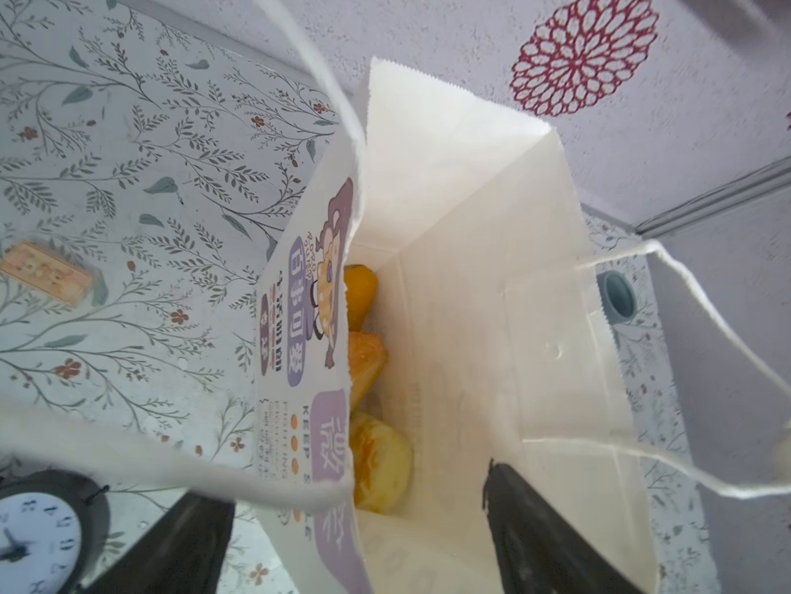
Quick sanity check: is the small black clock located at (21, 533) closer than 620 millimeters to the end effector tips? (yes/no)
Yes.
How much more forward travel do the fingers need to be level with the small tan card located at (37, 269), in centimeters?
Approximately 20.0 centimeters.
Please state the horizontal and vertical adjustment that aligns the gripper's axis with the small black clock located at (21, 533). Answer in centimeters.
23.0 centimeters left, 14.9 centimeters down.
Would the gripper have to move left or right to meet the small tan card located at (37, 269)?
Left.
